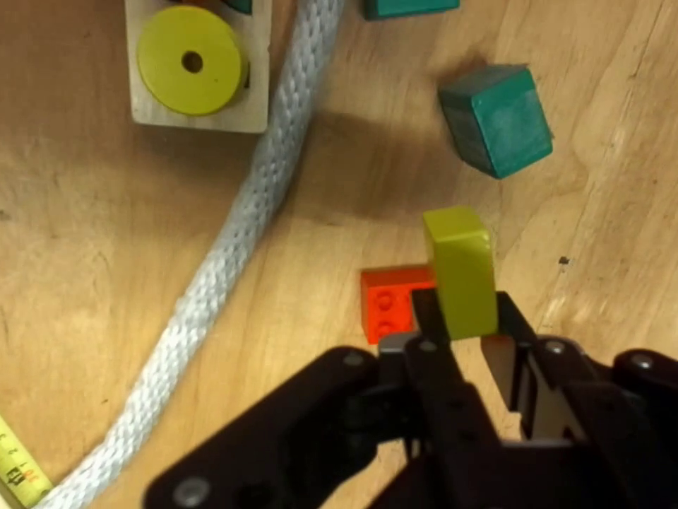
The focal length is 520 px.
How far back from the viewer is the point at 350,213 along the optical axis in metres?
0.252

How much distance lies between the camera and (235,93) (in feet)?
0.646

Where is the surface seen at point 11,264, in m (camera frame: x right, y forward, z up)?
(-0.144, 0.238, -0.004)

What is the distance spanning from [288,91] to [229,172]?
4.6cm

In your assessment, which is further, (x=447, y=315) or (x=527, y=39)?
(x=527, y=39)

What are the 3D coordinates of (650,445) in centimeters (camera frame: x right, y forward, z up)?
(5.2, 8.4, -3.2)

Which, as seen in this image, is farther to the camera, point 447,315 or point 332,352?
point 447,315

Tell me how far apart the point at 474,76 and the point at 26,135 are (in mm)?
189

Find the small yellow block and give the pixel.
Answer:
[462, 272]

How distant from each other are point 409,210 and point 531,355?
140 millimetres

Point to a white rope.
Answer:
(225,261)

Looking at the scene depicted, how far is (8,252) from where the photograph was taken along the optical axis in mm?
236

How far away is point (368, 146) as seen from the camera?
24.2 cm

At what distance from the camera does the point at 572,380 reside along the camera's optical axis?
0.108 metres

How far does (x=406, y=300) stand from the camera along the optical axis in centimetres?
25.0

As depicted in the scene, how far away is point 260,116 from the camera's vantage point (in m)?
0.219

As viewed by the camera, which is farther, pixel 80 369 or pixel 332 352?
pixel 80 369

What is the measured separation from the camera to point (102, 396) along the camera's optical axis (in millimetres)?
267

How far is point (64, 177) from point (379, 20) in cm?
15.0
